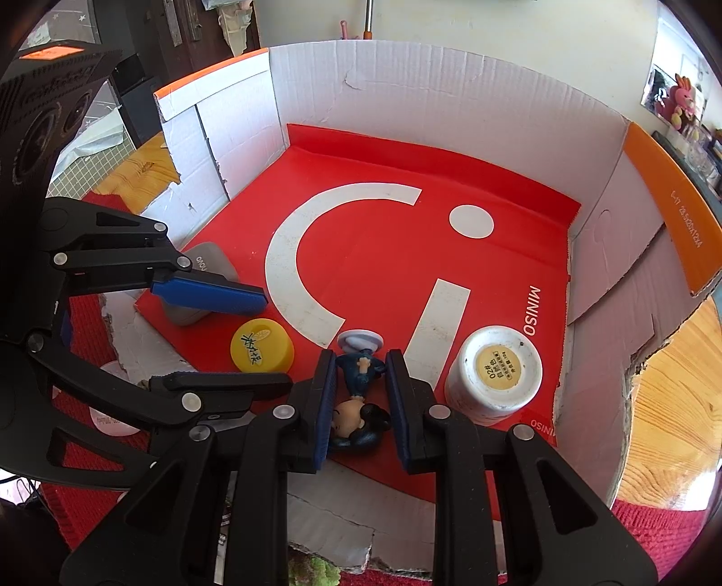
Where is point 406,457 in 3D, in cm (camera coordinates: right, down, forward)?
(1.3, 4.3, 6.4)

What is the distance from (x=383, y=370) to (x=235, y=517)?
0.085 meters

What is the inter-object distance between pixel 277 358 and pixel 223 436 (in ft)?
0.173

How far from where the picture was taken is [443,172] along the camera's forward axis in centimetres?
19.0

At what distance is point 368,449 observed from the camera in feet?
0.314

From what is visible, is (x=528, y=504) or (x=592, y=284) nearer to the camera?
(x=528, y=504)

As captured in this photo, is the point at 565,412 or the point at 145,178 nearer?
the point at 565,412

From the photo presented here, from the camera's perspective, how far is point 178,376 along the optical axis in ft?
0.293

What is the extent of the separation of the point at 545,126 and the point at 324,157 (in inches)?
7.00

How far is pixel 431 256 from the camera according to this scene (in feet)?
0.523

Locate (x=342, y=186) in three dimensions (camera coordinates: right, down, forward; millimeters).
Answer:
(-12, -79, 199)

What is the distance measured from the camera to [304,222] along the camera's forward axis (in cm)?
18.1

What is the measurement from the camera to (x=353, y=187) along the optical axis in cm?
19.7

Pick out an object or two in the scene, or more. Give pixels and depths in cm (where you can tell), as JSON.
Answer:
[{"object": "cardboard box", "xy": [406, 90], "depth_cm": 15.5}, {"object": "yellow cap", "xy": [261, 345], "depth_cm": 12.0}, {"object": "small figurine", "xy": [361, 383], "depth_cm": 10.9}, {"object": "white jar", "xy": [494, 374], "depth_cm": 8.7}, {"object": "wooden table", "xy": [668, 406]}]

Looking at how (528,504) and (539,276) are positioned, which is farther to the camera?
(539,276)

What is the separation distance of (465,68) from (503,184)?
87 millimetres

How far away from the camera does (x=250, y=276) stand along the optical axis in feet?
0.523

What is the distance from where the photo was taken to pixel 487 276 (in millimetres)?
149
